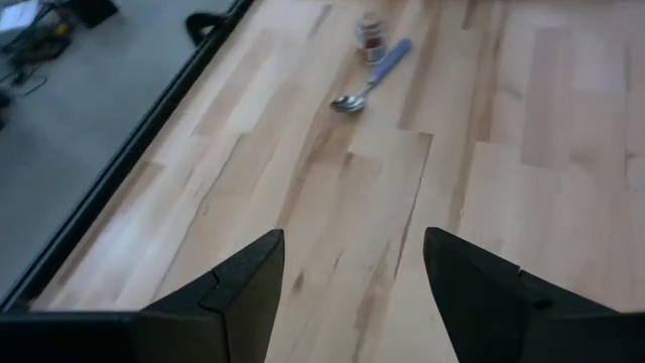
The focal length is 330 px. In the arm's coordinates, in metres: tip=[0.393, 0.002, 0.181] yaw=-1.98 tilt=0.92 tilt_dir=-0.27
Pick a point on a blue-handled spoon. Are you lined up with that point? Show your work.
Blue-handled spoon: pixel (372, 82)
Going straight down, the gripper lands at: (382, 328)
Error right in the picture ≈ 0.015 m (as if seen from straight overhead; perspective puts the point's pixel left of the landing spot)
Error up in the picture ≈ 0.293 m
Picture right, in the arm's axes = (cos(yaw), sin(yaw)) = (cos(-1.98), sin(-1.98)) = (-0.398, -0.917)
Picture up, in the arm's axes = (-sin(yaw), cos(yaw)) = (0.917, -0.398)
Move = error right × picture right + error up × picture up = 0.015 × (-0.398, -0.917) + 0.293 × (0.917, -0.398) = (0.263, -0.130) m
Target = tip + move = (0.393, 0.002) + (0.263, -0.130) = (0.656, -0.128) m
Length of the move = √(0.263² + (-0.130)²) = 0.293 m
Lined up (within 0.02 m)? 0.293 ≥ 0.02, so no
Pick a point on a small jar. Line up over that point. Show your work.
Small jar: pixel (372, 37)
Going straight down, the gripper lands at: (382, 328)
Error right in the picture ≈ 0.021 m (as if seen from straight overhead; perspective puts the point's pixel left of the landing spot)
Error up in the picture ≈ 0.334 m
Picture right, in the arm's axes = (cos(yaw), sin(yaw)) = (cos(-1.98), sin(-1.98)) = (-0.398, -0.917)
Picture up, in the arm's axes = (-sin(yaw), cos(yaw)) = (0.917, -0.398)
Move = error right × picture right + error up × picture up = 0.021 × (-0.398, -0.917) + 0.334 × (0.917, -0.398) = (0.298, -0.152) m
Target = tip + move = (0.393, 0.002) + (0.298, -0.152) = (0.691, -0.150) m
Length of the move = √(0.298² + (-0.152)²) = 0.335 m
Lined up before the move (within 0.02 m)? 0.335 ≥ 0.02, so no
